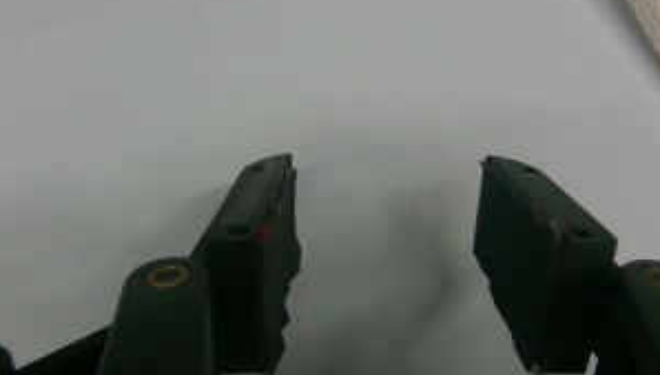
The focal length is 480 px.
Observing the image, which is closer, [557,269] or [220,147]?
[557,269]

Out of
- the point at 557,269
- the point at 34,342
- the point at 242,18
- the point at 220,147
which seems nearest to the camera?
the point at 557,269

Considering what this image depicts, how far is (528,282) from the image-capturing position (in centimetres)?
7.8

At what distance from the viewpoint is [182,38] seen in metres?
0.15

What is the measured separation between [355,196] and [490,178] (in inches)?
1.60

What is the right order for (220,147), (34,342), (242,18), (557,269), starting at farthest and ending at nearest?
(242,18), (220,147), (34,342), (557,269)

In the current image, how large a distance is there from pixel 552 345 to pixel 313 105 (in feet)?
0.29

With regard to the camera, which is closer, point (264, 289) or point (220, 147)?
point (264, 289)

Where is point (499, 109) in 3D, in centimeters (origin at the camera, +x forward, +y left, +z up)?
(13.8, -4.9, 2.3)

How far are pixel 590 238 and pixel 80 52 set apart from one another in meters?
0.14

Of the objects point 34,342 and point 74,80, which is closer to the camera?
point 34,342

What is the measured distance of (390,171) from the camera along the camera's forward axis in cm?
12.8

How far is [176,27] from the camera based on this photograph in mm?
149

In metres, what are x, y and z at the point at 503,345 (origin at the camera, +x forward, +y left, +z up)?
(0.109, -0.040, -0.036)

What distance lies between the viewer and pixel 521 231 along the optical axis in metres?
0.08

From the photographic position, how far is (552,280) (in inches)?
2.78

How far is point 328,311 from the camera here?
11.2cm

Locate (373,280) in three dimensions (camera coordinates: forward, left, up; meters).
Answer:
(0.115, -0.010, -0.022)

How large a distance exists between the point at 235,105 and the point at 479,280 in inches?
3.17

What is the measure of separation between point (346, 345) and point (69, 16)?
0.13 m

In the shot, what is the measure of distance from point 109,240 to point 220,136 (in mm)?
38

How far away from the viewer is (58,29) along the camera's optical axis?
14.8 cm

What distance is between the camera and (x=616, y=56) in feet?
0.48
